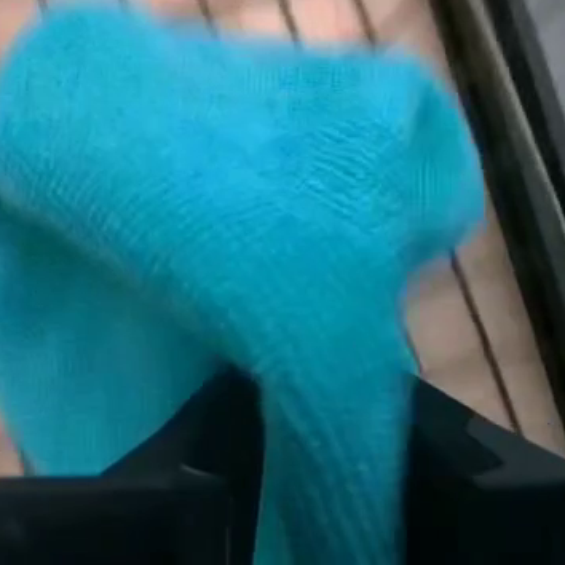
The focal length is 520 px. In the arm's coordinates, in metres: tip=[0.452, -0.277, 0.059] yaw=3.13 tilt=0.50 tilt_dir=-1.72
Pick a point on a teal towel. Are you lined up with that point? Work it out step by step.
Teal towel: pixel (219, 187)
Going straight down, the gripper lands at: (305, 368)
Error right in the picture ≈ -0.018 m
Error up in the picture ≈ 0.031 m
Picture right, in the arm's axes = (cos(yaw), sin(yaw)) = (cos(3.13), sin(3.13)) = (-1.000, 0.012)
Picture up, in the arm's axes = (-sin(yaw), cos(yaw)) = (-0.012, -1.000)
Move = error right × picture right + error up × picture up = -0.018 × (-1.000, 0.012) + 0.031 × (-0.012, -1.000) = (0.018, -0.031) m
Goal = tip + move = (0.452, -0.277) + (0.018, -0.031) = (0.470, -0.308) m
Length of the move = √(0.018² + (-0.031)²) = 0.036 m
Lined up (within 0.02 m)? 0.036 ≥ 0.02, so no
